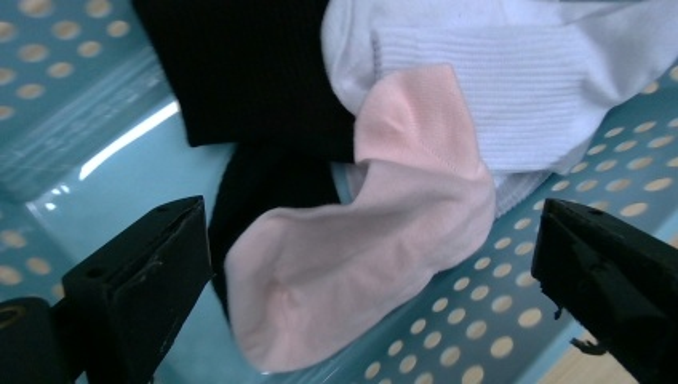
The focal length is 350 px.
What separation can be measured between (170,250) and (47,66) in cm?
12.7

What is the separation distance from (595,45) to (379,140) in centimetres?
11.1

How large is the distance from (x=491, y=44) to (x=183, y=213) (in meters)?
0.15

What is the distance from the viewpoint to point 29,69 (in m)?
0.14

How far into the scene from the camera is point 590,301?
0.234 ft

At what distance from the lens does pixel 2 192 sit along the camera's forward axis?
15.8cm

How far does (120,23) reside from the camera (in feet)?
0.49

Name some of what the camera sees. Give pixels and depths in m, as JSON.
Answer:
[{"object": "ribbed white sock", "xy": [514, 82], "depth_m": 0.164}, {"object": "pink sock", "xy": [360, 240], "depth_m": 0.148}]

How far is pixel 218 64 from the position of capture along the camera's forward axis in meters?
0.15

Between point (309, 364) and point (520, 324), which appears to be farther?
point (309, 364)

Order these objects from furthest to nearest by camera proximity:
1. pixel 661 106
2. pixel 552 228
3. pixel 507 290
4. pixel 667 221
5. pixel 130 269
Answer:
pixel 661 106 → pixel 507 290 → pixel 667 221 → pixel 552 228 → pixel 130 269

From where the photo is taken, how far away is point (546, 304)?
0.13 m

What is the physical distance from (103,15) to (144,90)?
3.7 cm

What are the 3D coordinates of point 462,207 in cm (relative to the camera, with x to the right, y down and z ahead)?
(5.1, 0.6, 14.3)

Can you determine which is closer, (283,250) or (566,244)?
(566,244)

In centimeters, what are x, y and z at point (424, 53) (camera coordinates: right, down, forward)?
(3.9, -6.4, 16.0)

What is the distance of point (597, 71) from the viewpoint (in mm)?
159

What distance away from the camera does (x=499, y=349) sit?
125 mm
